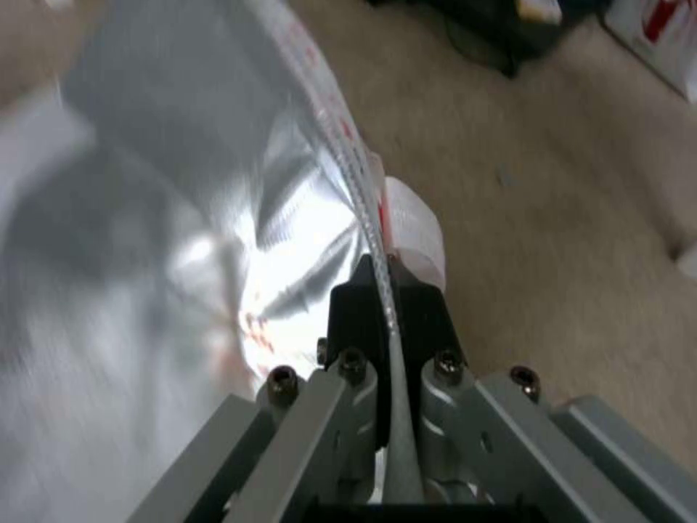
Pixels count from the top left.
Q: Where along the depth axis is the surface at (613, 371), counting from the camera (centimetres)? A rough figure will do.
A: 46 centimetres
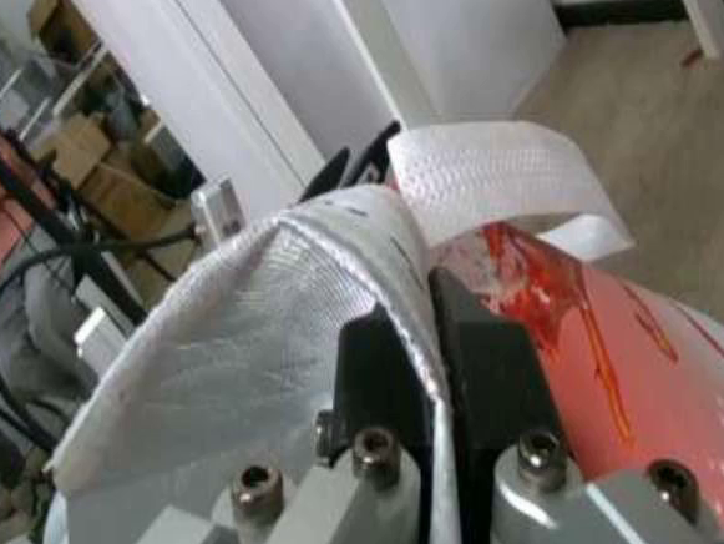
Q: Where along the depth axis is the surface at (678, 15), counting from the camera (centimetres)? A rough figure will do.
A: 118 centimetres
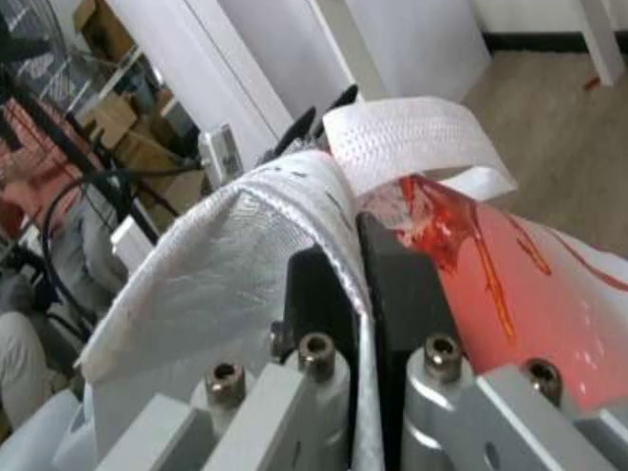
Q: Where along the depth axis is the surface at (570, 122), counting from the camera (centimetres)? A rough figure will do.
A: 110 centimetres
